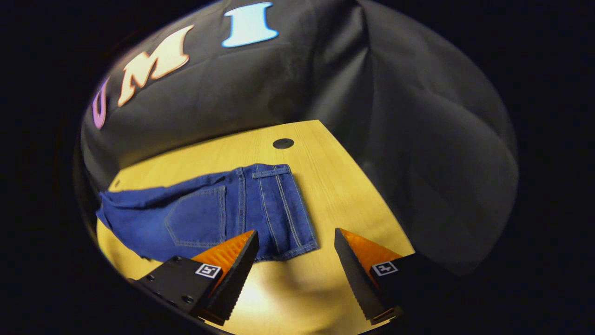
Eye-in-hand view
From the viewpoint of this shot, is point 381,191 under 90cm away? Yes
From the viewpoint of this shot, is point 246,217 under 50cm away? Yes
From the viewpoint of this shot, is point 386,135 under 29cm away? No
